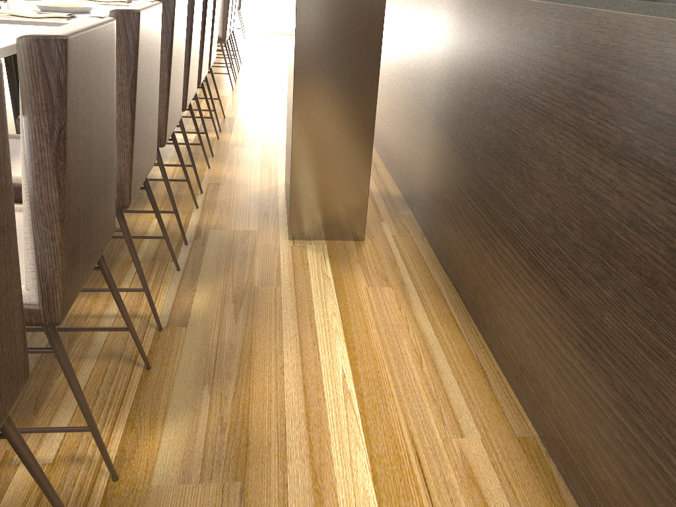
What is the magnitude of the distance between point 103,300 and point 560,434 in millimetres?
1403

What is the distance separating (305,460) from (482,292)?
799mm

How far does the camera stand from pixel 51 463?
1.28 meters

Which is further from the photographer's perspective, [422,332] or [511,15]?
[422,332]

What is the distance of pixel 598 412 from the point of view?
1190 mm

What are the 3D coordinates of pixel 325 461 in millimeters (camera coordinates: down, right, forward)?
(530, -28, 1331)

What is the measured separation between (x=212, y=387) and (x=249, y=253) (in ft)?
2.61

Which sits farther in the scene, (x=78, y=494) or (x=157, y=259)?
(x=157, y=259)

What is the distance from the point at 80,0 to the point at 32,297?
2.90m

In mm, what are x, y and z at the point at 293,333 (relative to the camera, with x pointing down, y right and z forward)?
(320, -136, 1786)

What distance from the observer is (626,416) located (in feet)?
3.61

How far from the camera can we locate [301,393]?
5.05 feet

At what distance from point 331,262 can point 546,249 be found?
3.19 feet

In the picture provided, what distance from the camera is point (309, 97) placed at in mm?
2164

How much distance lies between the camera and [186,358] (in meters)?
1.64

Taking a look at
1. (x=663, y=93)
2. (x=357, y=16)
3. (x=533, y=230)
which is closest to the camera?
(x=663, y=93)

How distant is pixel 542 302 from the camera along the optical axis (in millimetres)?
1439

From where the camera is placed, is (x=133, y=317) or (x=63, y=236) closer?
(x=63, y=236)

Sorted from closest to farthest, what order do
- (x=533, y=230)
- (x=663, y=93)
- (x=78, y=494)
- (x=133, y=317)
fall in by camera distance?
(x=663, y=93), (x=78, y=494), (x=533, y=230), (x=133, y=317)

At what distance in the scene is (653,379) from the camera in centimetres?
102

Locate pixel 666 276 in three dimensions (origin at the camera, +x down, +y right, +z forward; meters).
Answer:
(0.08, 0.56, 0.99)

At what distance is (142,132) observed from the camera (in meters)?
1.64

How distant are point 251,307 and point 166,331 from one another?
0.93ft
